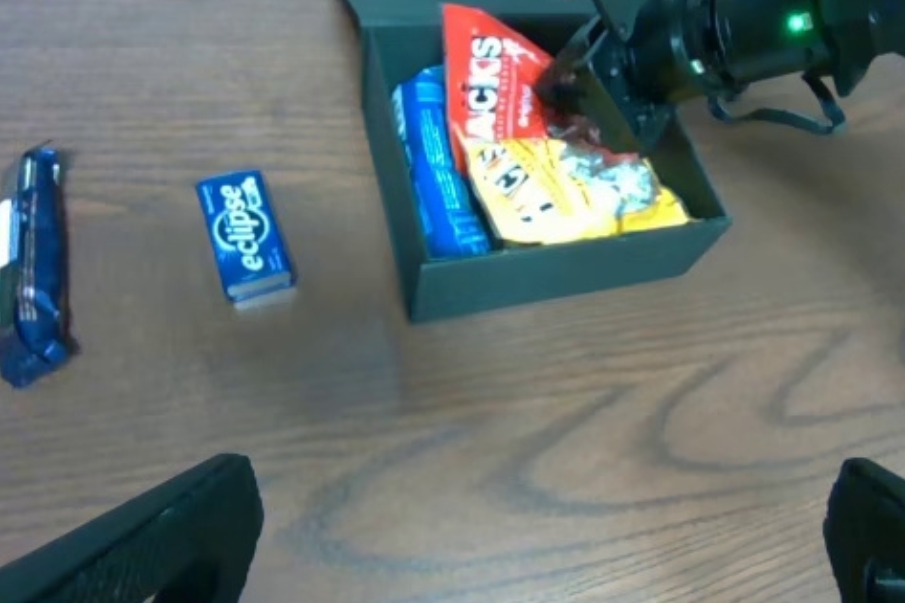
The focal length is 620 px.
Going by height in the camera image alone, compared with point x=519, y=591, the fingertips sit higher.
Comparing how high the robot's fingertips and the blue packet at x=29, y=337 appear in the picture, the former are lower.
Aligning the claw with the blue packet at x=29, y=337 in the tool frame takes 0.261m left and 0.098m down.
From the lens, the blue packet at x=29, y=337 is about 0.316m away.
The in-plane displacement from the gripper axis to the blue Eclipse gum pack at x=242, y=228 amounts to 0.178m left and 0.069m down.
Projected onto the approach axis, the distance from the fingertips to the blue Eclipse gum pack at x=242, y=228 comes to 0.274m.
